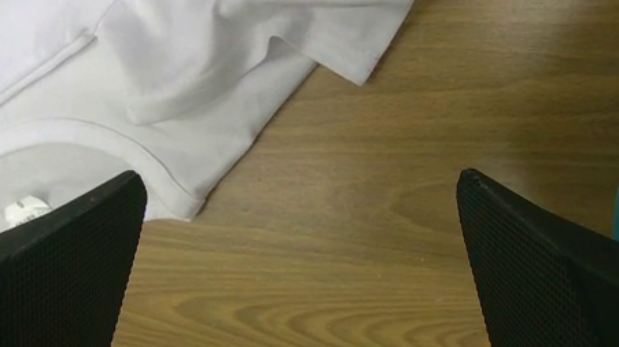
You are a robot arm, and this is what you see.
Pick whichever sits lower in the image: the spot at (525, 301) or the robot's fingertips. The spot at (525, 301).
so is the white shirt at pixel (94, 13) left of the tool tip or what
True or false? true
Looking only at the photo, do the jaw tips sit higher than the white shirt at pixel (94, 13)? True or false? False.
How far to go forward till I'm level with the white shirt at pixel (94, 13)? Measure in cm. 13.9 cm.
